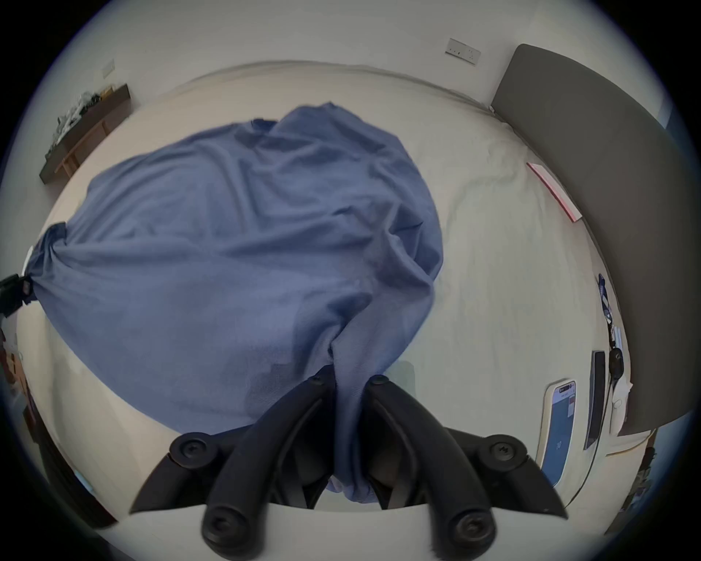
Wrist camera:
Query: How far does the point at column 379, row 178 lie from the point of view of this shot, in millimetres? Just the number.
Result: 197
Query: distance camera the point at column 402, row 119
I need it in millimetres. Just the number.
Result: 319
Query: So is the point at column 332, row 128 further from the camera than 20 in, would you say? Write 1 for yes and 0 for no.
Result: 0
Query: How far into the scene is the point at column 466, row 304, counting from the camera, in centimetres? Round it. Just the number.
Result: 17
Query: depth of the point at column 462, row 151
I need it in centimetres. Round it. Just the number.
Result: 30
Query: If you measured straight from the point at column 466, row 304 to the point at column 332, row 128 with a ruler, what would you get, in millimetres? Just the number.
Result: 255
